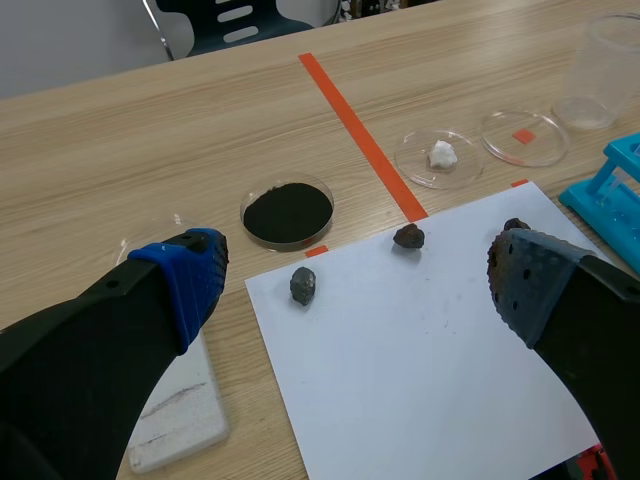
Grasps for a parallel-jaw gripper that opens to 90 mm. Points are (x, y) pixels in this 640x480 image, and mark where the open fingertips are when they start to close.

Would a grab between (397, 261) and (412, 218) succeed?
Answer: Yes

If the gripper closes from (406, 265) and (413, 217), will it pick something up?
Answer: Yes

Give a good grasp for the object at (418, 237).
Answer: [[383, 234], [435, 246]]

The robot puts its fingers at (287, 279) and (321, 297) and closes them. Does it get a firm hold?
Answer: Yes

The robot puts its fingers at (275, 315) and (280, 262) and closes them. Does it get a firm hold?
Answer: No

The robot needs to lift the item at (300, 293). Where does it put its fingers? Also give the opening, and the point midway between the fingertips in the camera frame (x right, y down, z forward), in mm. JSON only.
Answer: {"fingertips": [[281, 281], [327, 295]], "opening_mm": 41, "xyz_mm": [-16, 34, 322]}

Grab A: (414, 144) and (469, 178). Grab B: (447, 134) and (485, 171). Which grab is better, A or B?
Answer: A

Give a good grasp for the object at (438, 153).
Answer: [[425, 139], [455, 179]]

